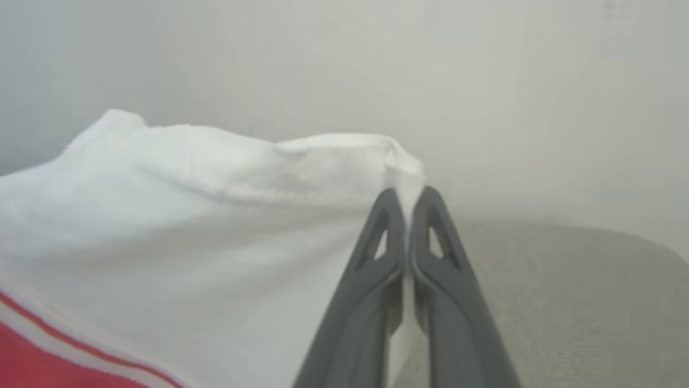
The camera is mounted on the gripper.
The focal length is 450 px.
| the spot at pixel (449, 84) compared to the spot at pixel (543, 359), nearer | The spot at pixel (543, 359). |
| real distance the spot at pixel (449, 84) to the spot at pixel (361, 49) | 10.9 cm. |
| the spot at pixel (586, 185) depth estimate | 56.0 cm. |
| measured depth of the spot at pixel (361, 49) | 51.0 cm. |
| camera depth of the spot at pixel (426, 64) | 50.9 cm. |
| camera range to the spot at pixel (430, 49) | 49.8 cm. |
